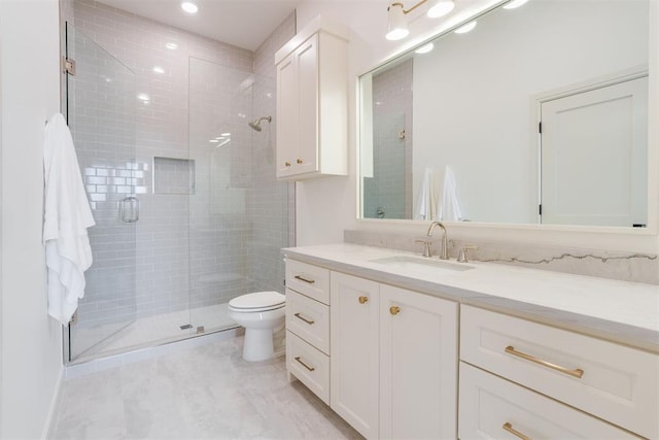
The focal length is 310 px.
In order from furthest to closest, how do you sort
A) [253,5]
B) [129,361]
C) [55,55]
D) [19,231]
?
[253,5]
[129,361]
[55,55]
[19,231]

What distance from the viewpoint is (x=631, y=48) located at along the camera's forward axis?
1087 millimetres

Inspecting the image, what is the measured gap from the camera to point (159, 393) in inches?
75.4

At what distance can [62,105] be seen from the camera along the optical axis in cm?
216

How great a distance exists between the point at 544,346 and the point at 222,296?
2958 millimetres

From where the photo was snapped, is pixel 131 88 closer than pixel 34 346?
No

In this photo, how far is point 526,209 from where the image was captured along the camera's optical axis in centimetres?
135

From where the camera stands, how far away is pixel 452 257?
160 cm

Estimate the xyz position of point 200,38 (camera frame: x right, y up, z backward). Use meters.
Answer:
(-1.41, 1.98, -3.38)

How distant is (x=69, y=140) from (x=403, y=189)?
1.96 meters

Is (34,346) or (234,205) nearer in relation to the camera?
(34,346)

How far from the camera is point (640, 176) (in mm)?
1063

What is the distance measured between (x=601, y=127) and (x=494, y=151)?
412 mm

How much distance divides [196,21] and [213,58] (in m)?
0.43

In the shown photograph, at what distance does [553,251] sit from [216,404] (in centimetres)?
190

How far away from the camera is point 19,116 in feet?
3.82

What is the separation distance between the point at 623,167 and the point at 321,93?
1656 millimetres

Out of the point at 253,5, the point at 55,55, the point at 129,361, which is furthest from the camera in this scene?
the point at 253,5

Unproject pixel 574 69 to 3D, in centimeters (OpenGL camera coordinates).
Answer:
(96, 59, -122)

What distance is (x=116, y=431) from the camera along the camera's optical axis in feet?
5.17

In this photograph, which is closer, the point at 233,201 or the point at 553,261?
the point at 553,261

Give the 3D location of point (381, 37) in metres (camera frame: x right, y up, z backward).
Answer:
(0.34, 1.18, -2.00)

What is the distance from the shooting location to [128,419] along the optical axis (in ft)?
5.46
